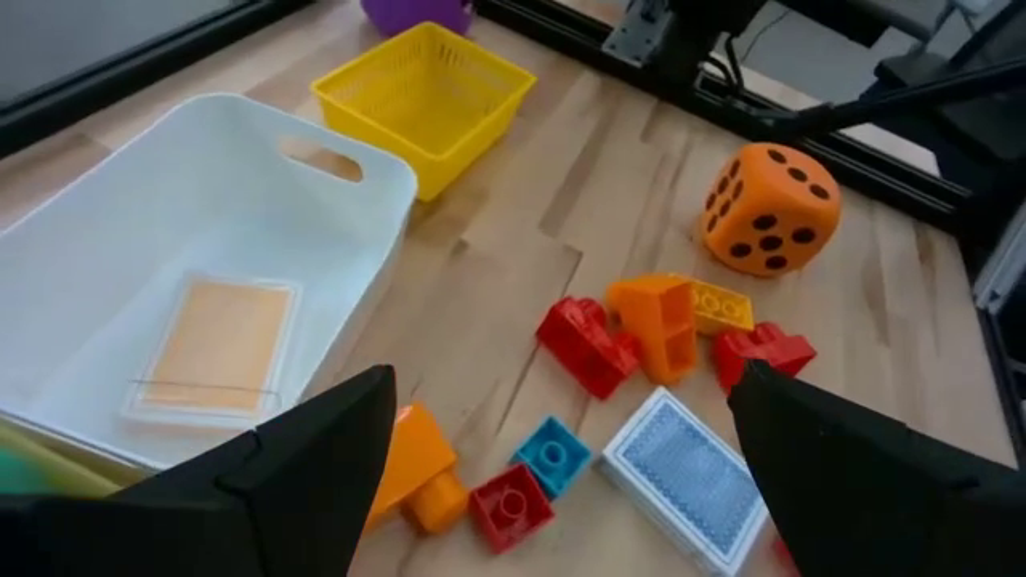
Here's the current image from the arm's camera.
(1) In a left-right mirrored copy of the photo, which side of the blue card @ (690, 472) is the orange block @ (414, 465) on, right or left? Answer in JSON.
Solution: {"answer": "right"}
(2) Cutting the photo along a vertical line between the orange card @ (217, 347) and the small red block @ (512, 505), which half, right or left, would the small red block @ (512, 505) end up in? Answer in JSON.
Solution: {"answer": "right"}
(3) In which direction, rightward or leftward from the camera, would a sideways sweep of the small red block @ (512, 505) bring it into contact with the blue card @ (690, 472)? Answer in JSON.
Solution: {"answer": "rightward"}
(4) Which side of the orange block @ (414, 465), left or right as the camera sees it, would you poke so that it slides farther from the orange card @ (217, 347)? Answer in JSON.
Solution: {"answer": "left"}
